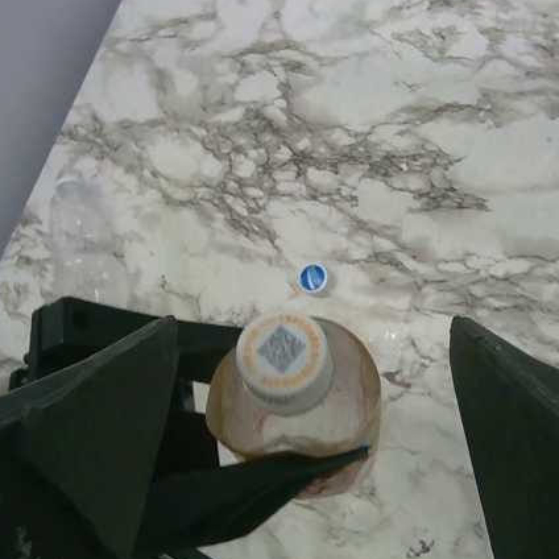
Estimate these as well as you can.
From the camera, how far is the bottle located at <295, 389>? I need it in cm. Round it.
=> Looks like 16 centimetres.
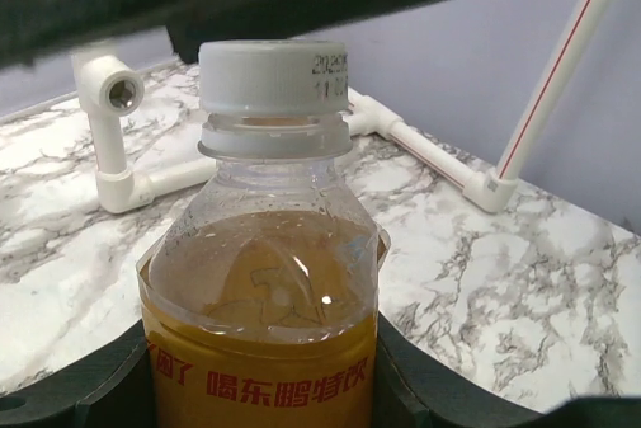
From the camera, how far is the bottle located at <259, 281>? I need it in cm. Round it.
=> Looks like 9 centimetres.
